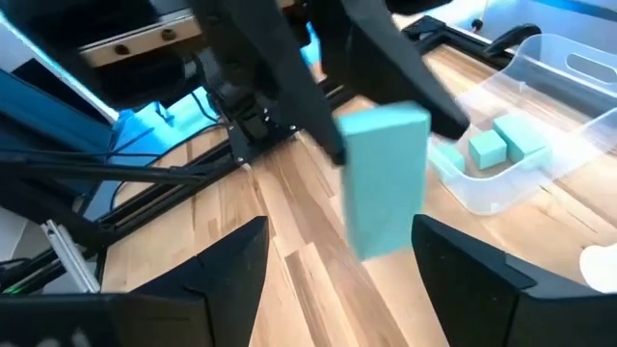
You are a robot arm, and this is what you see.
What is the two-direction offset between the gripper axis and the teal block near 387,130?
0.015 m right; 0.032 m up
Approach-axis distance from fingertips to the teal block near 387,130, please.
0.011 m
